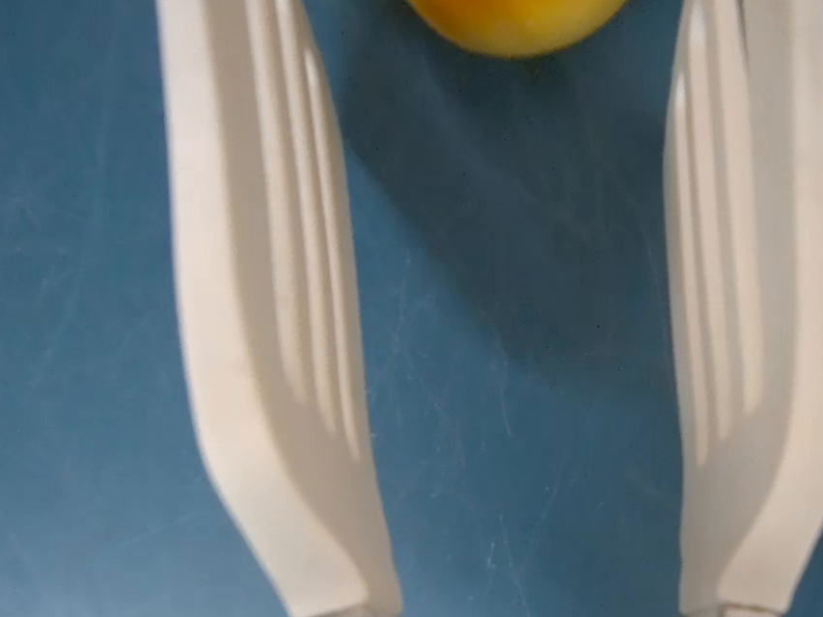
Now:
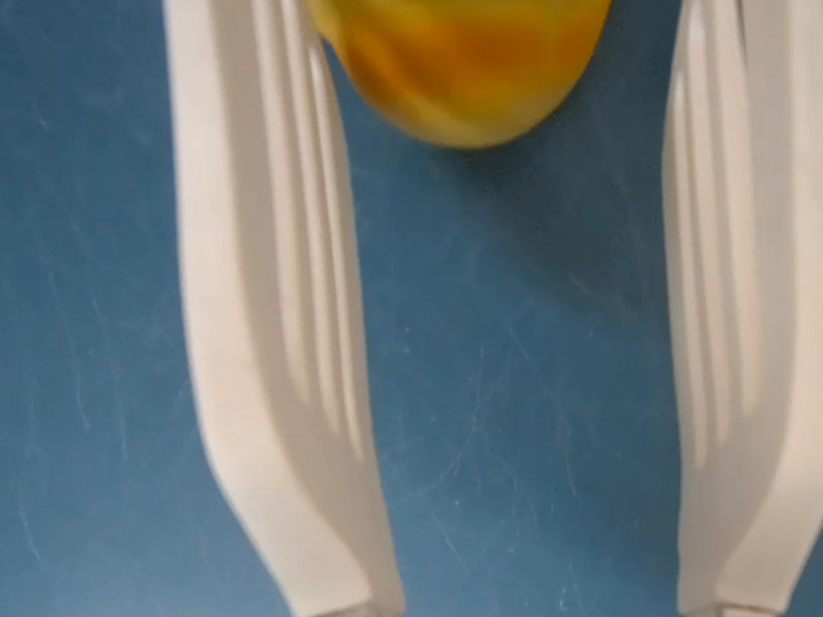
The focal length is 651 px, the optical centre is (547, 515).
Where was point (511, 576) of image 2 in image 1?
[433, 525]
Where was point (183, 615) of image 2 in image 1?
[42, 549]
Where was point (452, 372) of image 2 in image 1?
[372, 283]
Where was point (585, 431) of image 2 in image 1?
[524, 363]
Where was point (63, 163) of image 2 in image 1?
out of view
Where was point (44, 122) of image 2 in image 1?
out of view
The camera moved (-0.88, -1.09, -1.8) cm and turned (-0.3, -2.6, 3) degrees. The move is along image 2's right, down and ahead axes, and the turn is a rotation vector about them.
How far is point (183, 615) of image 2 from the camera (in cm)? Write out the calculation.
Match in image 1: (42, 549)
Lens distortion: small, but non-square pixels can throw off triangulation
Depth by eye ≈ 14.9 cm
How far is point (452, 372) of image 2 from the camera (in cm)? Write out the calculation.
Match in image 1: (372, 283)
Lens distortion: small, but non-square pixels can throw off triangulation
Depth by eye ≈ 14.2 cm
